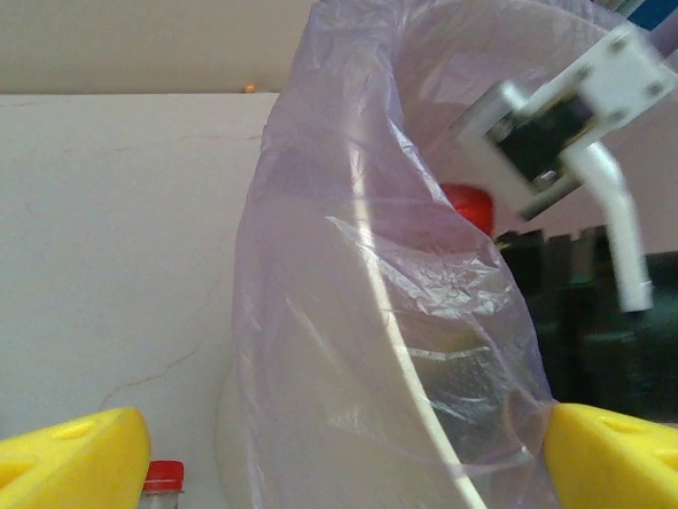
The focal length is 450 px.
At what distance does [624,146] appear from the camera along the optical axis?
0.796 feet

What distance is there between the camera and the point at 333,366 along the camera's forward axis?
0.09 m

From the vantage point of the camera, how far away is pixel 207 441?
329mm

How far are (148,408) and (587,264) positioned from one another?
30.5cm

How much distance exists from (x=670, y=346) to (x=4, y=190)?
17.38 inches

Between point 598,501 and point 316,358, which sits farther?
point 316,358

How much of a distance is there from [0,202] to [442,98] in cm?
35.0

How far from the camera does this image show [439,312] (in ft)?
0.29

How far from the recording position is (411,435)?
0.08 metres

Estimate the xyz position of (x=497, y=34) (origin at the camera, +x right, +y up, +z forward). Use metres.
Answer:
(0.069, 0.096, 0.198)

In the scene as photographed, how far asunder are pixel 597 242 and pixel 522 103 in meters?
0.06

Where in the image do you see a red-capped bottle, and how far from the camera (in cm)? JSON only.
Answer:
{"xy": [162, 493], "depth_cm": 27.8}

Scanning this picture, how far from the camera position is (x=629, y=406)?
12.0cm

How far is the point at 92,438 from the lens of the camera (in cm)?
7.6

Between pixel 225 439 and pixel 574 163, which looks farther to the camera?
pixel 225 439

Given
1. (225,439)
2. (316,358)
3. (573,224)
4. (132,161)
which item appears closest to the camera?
(316,358)

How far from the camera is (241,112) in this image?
1.668 feet

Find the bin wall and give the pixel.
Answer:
[359, 366]

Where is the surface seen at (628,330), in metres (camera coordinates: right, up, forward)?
(0.080, -0.021, 0.124)
